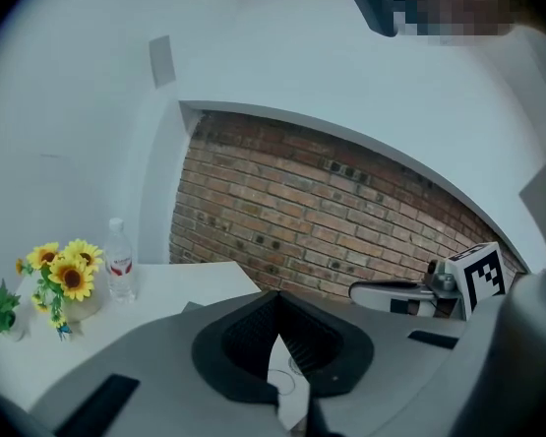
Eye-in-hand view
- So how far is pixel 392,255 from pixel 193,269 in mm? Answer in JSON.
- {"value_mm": 888}
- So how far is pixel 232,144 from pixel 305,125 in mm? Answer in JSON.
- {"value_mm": 344}
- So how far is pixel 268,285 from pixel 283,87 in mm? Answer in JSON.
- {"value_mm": 861}
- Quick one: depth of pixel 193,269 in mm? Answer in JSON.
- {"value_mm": 534}
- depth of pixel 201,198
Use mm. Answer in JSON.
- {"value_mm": 703}
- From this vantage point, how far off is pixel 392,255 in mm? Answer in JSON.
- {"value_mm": 585}
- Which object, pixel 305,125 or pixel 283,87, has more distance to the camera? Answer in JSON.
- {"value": "pixel 305,125"}
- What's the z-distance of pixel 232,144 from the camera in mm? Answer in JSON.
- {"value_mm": 650}
